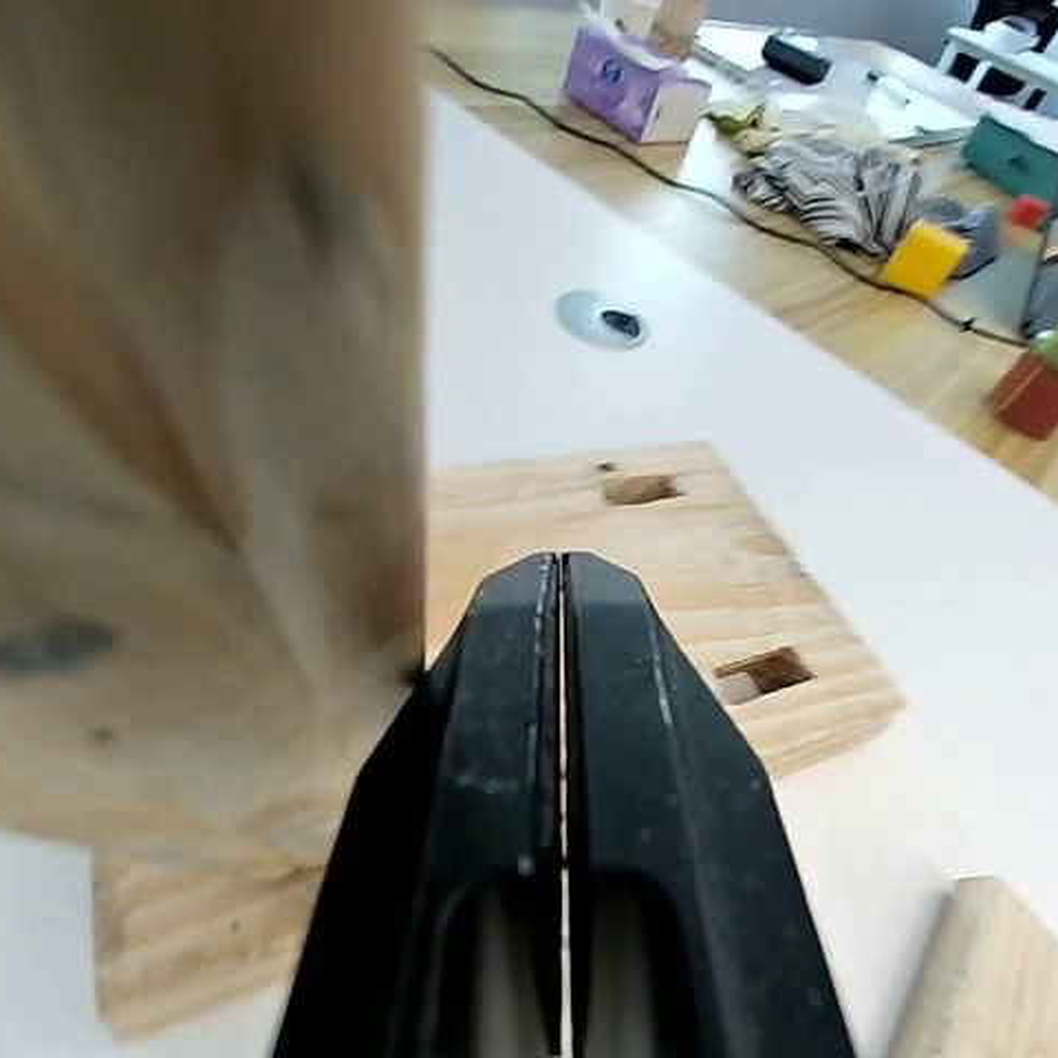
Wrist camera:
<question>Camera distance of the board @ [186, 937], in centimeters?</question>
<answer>13.6 centimeters</answer>
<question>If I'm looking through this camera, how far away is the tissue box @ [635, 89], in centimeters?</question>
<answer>66.0 centimeters</answer>
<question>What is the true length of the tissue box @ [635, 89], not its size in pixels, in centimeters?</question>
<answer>14.5 centimeters</answer>
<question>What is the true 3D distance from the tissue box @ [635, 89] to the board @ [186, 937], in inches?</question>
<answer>29.9 inches</answer>
